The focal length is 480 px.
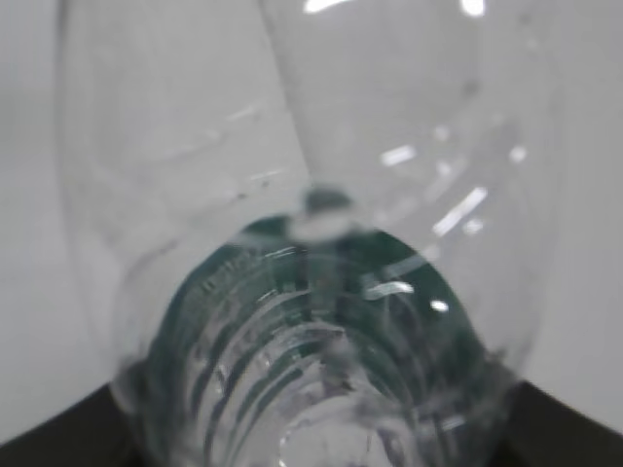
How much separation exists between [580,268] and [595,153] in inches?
3.72

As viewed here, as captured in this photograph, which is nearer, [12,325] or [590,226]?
[12,325]

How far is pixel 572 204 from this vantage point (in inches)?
15.50

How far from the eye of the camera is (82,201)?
345mm

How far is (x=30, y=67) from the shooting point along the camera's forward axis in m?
0.354

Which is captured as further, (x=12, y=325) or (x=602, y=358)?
(x=602, y=358)

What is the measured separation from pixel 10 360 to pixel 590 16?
48.4cm

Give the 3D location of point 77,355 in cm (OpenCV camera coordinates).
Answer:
(-16.0, 9.5, 32.7)

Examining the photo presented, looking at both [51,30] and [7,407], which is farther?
[51,30]

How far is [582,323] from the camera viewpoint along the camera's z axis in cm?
40.3

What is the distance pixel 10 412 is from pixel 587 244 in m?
0.429

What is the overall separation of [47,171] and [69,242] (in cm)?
5.4

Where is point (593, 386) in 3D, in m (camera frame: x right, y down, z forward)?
(0.234, 0.143, 0.403)

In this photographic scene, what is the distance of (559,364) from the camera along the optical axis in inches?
16.03

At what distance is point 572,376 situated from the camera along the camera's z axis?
40.6 cm

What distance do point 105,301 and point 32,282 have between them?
0.154ft

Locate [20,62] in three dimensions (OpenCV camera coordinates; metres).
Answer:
(-0.213, -0.111, 0.350)

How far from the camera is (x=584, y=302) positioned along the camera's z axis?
0.401 metres

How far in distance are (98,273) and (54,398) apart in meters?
0.084

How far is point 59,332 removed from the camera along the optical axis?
32.2 centimetres

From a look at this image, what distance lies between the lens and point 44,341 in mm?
313
